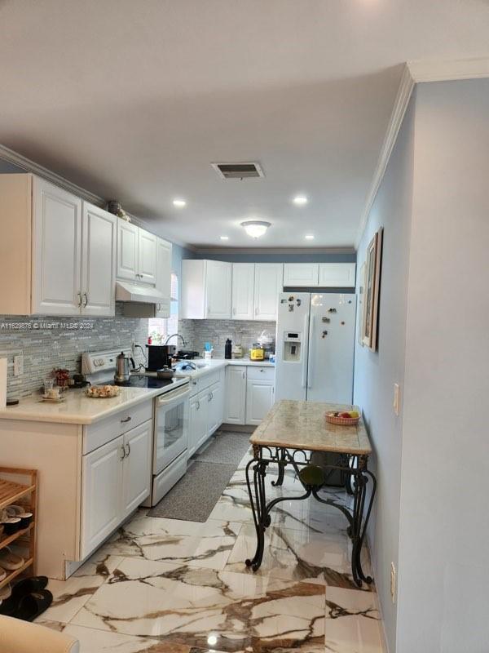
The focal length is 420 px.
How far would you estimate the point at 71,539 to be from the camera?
2.27 metres

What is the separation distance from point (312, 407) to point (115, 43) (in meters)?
2.65

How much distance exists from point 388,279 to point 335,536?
1.80 m

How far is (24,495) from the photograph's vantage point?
2262 mm

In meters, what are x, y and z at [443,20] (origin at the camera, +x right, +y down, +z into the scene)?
(0.64, -0.97, 1.35)

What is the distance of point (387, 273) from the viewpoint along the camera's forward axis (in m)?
2.24

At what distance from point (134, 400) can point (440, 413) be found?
6.11ft

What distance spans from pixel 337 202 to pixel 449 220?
199 cm

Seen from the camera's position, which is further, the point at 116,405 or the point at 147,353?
the point at 147,353

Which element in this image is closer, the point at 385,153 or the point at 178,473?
the point at 385,153

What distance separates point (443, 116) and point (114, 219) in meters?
2.39

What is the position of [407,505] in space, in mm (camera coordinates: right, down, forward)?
(623, 686, 1621)

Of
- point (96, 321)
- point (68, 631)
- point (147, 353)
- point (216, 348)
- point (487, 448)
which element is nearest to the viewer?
point (487, 448)

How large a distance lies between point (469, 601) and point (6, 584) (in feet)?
6.96

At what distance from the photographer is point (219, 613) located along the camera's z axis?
2.07 meters

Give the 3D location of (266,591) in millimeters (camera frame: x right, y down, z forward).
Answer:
(120, 1411, 2256)

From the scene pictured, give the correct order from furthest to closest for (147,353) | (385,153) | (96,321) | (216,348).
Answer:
(216,348), (147,353), (96,321), (385,153)

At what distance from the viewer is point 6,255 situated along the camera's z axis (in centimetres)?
235

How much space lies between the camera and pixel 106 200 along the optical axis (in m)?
3.58

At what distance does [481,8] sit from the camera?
1289 millimetres

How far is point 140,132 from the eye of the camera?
226 centimetres

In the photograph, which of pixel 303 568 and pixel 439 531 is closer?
pixel 439 531

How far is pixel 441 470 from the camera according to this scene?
159 cm
